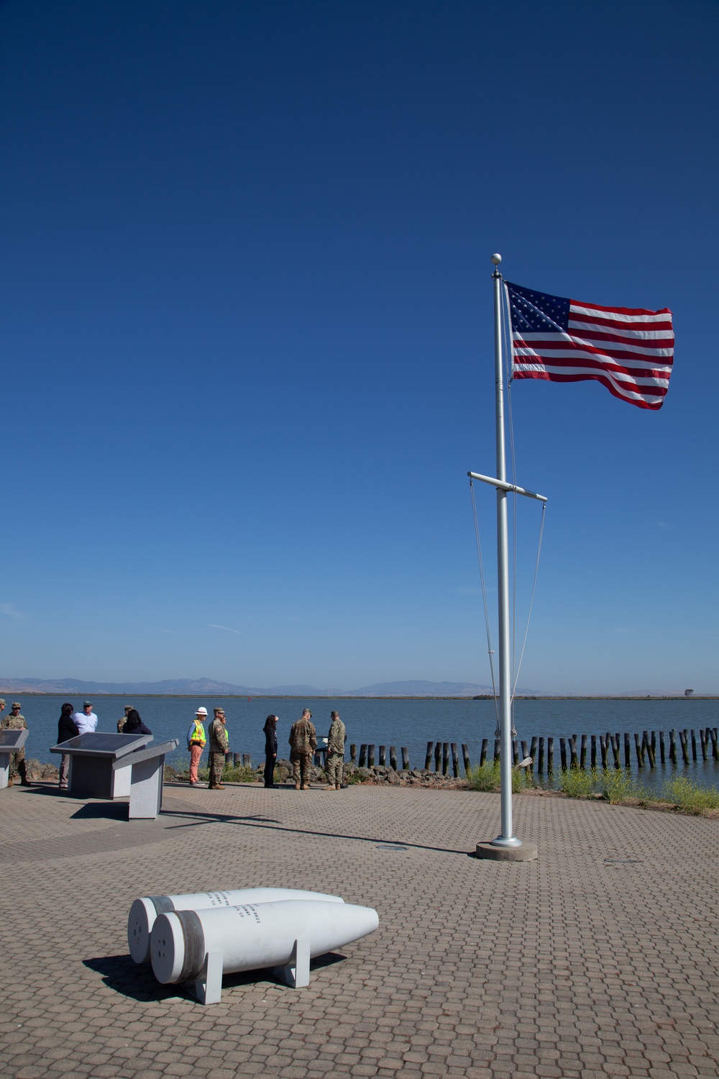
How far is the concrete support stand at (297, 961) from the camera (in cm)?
534.8
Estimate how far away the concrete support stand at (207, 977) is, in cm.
500.0
